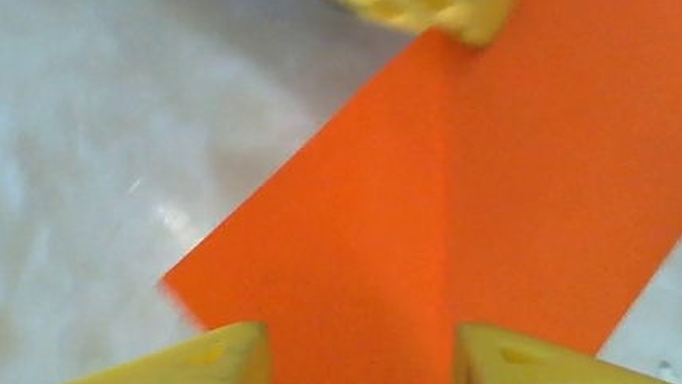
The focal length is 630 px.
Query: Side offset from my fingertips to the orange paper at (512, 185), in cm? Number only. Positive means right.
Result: 4.1
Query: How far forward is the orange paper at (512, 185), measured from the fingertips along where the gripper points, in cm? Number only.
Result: 7.7
